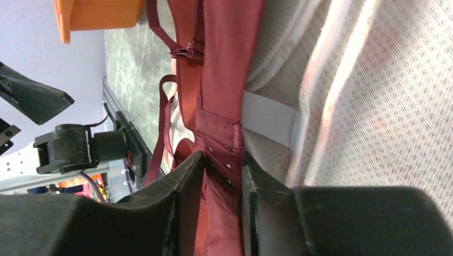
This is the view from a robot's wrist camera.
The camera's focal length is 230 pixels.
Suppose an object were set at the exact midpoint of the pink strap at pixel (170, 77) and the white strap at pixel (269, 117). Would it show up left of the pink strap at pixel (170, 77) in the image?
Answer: No
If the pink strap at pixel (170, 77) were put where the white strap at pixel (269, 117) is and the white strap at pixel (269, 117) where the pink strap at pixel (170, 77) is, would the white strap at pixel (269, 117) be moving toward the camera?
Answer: No
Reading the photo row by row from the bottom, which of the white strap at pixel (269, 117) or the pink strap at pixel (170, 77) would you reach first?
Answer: The white strap
